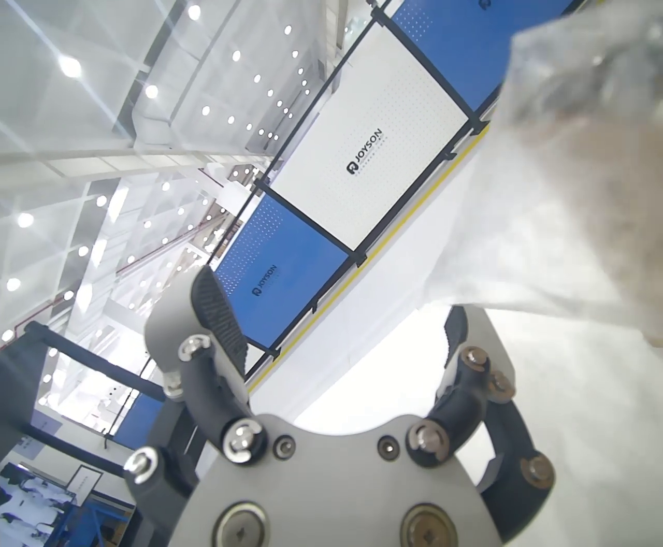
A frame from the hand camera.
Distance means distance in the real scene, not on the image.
Straight-line distance, the point at (473, 103) to the point at (131, 162): 769 cm.
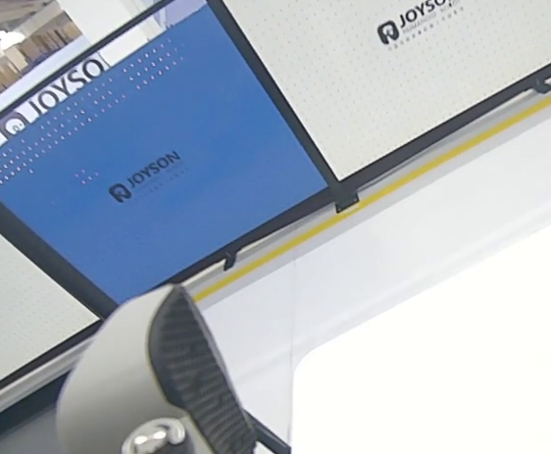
Straight-line distance, the point at (434, 445) to the point at (198, 9): 218 cm.
